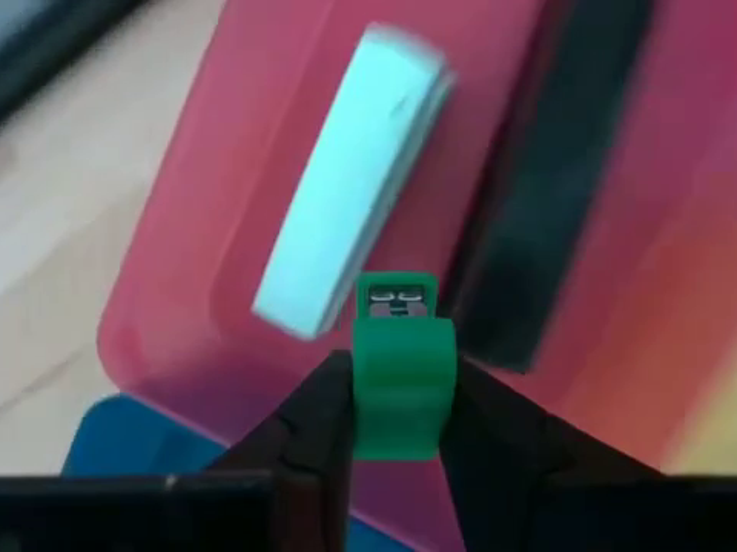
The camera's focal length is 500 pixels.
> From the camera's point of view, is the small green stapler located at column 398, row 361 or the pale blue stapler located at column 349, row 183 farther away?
The pale blue stapler is the more distant one.
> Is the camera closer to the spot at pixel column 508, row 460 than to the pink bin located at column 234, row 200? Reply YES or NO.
YES
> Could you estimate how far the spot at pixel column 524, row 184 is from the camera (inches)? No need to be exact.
Approximately 6 inches.
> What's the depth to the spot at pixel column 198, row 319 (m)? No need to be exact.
The spot at pixel column 198, row 319 sits about 0.22 metres away.
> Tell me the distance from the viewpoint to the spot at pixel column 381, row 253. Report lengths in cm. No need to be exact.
Around 22 centimetres.
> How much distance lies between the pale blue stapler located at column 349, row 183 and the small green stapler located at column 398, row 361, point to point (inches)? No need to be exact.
Straight line: 4 inches.
